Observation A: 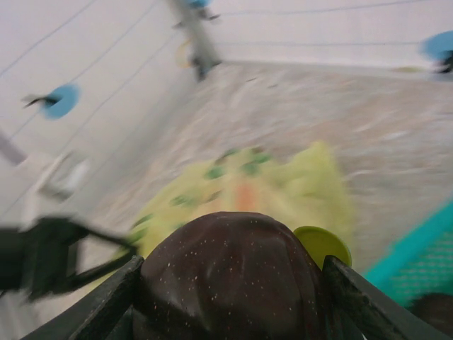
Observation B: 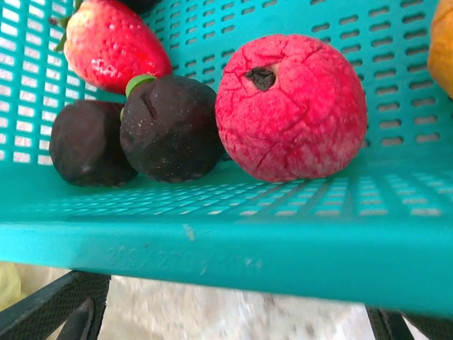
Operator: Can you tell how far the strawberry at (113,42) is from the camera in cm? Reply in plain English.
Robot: In this image, the depth of the strawberry at (113,42) is roughly 17.7cm.
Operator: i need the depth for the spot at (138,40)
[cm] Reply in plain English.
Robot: Measured from the camera, the spot at (138,40) is 18.2cm away.
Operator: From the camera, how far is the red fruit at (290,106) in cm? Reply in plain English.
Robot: The distance from the camera to the red fruit at (290,106) is 10.7cm.
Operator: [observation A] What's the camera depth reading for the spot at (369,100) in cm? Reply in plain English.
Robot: Along the camera's viewing axis, the spot at (369,100) is 47.9cm out.
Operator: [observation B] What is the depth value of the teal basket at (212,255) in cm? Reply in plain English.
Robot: The camera sees the teal basket at (212,255) at a depth of 6.0cm.
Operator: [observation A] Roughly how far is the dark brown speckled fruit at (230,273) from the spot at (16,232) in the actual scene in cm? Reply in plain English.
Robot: The straight-line distance between the dark brown speckled fruit at (230,273) and the spot at (16,232) is 24.0cm.
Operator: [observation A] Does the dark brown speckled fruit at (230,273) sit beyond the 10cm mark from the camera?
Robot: No
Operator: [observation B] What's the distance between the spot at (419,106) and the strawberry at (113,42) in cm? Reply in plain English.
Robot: The real-world distance between the spot at (419,106) and the strawberry at (113,42) is approximately 17.9cm.
